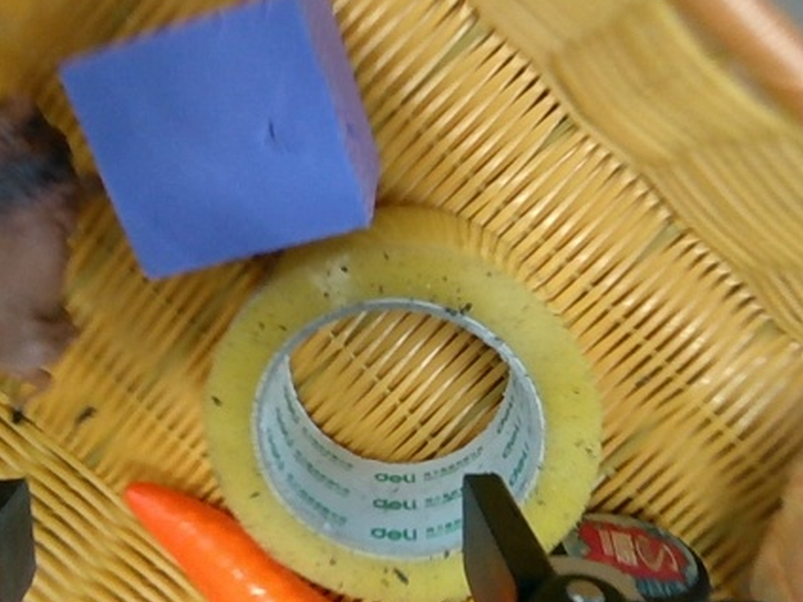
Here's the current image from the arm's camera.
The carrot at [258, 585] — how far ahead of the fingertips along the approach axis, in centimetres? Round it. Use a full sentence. Only counting the approach direction, the carrot at [258, 585] is forward of the fingertip plane by 8 cm.
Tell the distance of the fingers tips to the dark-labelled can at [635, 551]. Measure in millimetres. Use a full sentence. The gap between the jaw tips and the dark-labelled can at [635, 551] is about 142 mm.
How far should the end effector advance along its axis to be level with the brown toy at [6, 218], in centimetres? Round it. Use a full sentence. Along where the gripper points, the separation between its tips and the brown toy at [6, 218] is 4 cm.
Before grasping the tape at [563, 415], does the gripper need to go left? No.
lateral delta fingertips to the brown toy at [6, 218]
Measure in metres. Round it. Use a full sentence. The left-right offset of the brown toy at [6, 218] with respect to the end effector is 0.07 m left.
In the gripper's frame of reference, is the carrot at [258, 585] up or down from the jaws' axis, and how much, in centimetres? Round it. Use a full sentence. The TCP, moving up or down in the gripper's own frame to center on the carrot at [258, 585], needs to go 8 cm down.
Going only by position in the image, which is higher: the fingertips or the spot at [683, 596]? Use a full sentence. The fingertips are higher in the image.
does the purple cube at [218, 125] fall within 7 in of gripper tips Yes.
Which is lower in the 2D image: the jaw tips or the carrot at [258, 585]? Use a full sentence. The carrot at [258, 585] is lower in the 2D image.
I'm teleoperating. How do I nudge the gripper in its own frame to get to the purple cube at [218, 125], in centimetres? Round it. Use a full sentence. In the end effector's own frame, reaching the purple cube at [218, 125] takes a move of 1 cm left, 8 cm up and 2 cm forward.
